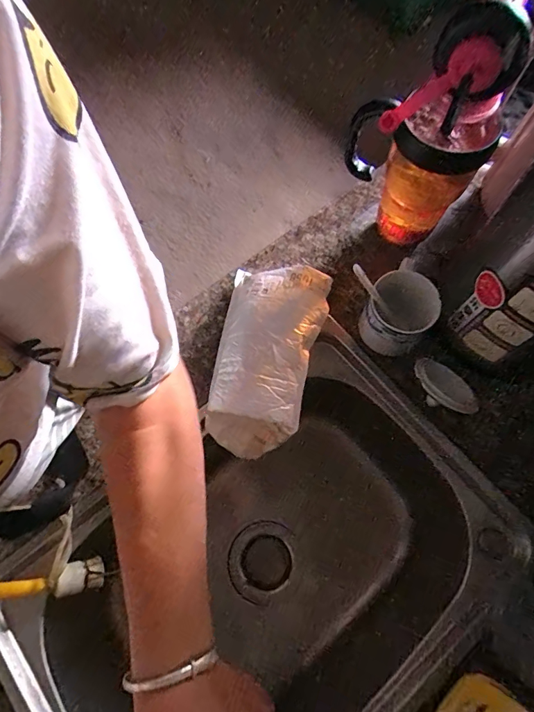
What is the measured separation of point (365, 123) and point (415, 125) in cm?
6.0

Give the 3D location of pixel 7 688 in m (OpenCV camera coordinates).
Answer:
(-0.258, 0.331, 0.414)

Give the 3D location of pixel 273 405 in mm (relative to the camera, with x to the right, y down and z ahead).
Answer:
(7, 55, 460)

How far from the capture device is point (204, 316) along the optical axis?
0.573 metres

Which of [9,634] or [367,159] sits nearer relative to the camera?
[9,634]

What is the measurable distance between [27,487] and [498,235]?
597mm

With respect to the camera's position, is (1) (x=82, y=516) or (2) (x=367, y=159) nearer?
(1) (x=82, y=516)

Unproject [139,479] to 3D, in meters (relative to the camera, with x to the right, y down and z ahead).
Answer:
(-0.084, 0.080, 0.271)

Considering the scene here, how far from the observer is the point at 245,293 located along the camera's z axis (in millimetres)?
533

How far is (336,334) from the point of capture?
1.807 feet

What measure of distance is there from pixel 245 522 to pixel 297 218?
47.0 centimetres

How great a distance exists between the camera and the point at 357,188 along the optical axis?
639 mm

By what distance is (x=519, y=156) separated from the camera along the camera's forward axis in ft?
1.828

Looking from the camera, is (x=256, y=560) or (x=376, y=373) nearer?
(x=376, y=373)

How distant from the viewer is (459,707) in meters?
0.366

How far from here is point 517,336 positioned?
43.8 centimetres

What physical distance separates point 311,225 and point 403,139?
0.619 feet

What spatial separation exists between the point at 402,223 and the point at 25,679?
2.318 ft

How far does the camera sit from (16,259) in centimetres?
17.5

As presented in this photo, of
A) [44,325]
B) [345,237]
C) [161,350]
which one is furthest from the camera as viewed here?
[345,237]

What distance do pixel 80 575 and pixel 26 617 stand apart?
6.9cm

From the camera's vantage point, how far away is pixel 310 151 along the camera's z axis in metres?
0.564

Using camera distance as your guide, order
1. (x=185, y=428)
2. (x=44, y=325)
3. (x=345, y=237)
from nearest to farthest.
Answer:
1. (x=44, y=325)
2. (x=185, y=428)
3. (x=345, y=237)
